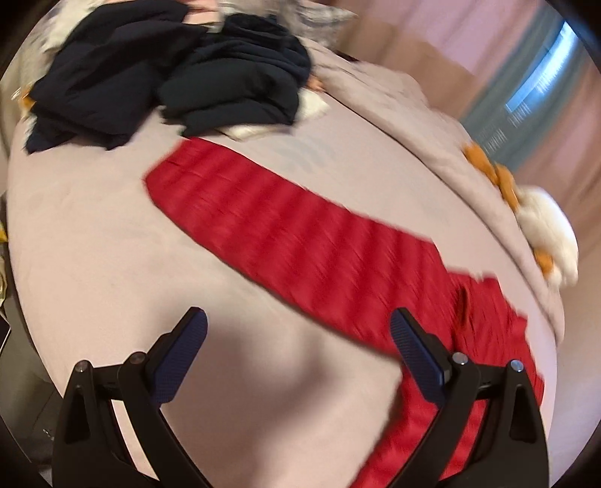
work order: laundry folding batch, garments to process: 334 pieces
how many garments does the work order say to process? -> 334 pieces
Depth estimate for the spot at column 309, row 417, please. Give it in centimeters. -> About 15.7 cm from the camera.
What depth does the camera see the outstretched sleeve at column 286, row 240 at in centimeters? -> It's roughly 22.6 cm from the lens.
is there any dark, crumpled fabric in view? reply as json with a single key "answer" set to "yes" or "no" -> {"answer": "yes"}
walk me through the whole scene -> a red garment is spread over a pale, bed-like surface, with one sleeve stretched out across it. dark clothes are piled at the upper left, and a white and orange plush-looking thing sits near the right edge. two black gripper arms with dark pads reach in from the bottom.
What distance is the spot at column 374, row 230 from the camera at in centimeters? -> The camera is 25.7 cm from the spot at column 374, row 230.
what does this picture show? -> a pair of black grippers over a red garment laid out on a pale surface, with some dark clothes bunched up behind it.
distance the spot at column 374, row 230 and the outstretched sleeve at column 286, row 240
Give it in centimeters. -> Roughly 10.6 cm.
